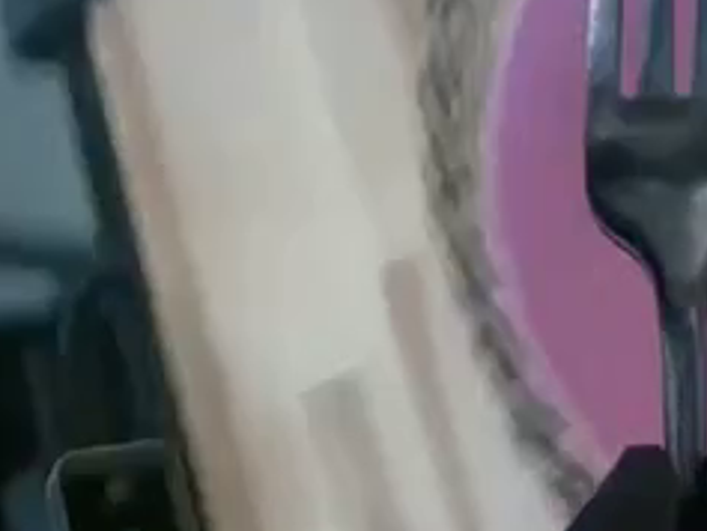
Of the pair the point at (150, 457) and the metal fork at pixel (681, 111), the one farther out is the point at (150, 457).
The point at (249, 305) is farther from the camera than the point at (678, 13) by 0.247 m.
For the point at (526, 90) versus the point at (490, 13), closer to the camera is the point at (526, 90).
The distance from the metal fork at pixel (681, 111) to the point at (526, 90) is 0.093 m.
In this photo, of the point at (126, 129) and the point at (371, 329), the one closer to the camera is the point at (371, 329).
